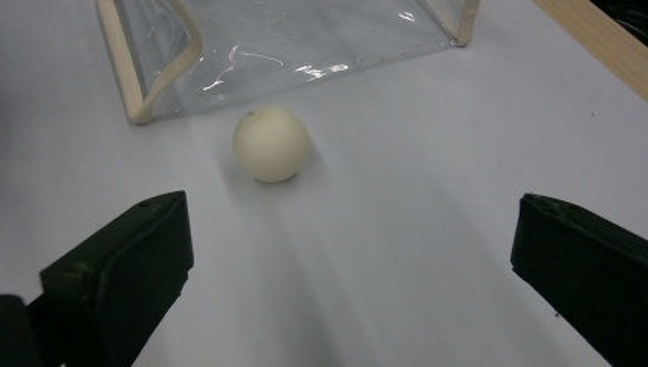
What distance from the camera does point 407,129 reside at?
0.214 m

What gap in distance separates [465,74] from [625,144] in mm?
114

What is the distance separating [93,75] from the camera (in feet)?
0.712

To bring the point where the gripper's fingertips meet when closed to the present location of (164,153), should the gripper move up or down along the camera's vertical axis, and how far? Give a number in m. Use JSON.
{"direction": "up", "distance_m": 0.024}

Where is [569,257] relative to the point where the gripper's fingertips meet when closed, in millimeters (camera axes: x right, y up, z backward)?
(47, -10, 37)

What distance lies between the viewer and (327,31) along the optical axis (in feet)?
0.834

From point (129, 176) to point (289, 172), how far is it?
9.2cm

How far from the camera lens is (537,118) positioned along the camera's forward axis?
22.7cm

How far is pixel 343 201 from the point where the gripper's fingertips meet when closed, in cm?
7.4

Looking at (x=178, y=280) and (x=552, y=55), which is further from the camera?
(x=552, y=55)

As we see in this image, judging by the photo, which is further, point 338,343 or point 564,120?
point 564,120

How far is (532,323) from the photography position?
0.162 m

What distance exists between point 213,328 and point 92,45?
0.212 m

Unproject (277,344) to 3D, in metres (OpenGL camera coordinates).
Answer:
(-0.021, -0.073, -0.150)

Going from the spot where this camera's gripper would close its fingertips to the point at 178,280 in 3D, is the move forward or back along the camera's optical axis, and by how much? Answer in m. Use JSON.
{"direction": "back", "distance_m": 0.043}

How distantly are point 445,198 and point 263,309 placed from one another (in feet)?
0.383

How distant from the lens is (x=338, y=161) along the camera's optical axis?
0.652ft

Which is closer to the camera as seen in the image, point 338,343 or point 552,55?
point 338,343

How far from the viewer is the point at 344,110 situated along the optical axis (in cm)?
21.8

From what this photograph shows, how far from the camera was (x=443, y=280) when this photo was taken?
0.169 meters

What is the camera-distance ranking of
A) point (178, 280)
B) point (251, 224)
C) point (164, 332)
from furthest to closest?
point (251, 224), point (164, 332), point (178, 280)

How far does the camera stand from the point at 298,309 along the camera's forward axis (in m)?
0.157

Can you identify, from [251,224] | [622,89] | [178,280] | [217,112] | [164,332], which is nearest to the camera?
[178,280]

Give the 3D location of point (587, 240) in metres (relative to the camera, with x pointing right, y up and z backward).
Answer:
(0.057, -0.012, -0.071)

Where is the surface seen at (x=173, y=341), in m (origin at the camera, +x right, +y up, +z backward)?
(-0.067, -0.071, -0.147)

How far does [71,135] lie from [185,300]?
125mm

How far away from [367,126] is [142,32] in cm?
17.6
